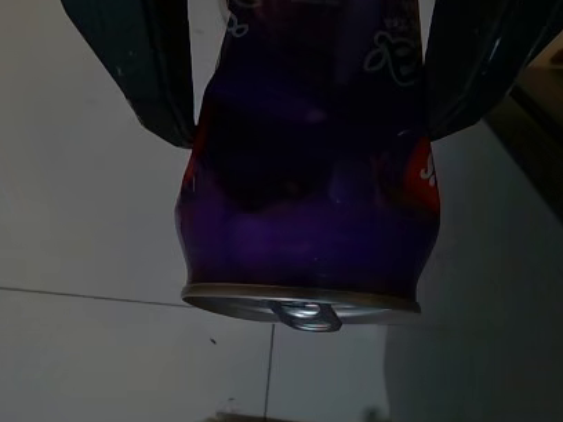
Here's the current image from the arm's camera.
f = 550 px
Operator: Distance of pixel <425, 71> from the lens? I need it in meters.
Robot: Around 0.099 m.
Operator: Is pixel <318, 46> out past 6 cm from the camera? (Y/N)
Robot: Y
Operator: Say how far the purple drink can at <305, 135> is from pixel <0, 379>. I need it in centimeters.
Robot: approx 97.8 cm
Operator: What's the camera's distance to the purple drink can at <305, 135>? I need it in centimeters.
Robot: It's roughly 9.1 cm from the lens.
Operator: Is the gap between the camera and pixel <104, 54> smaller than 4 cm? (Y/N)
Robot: N
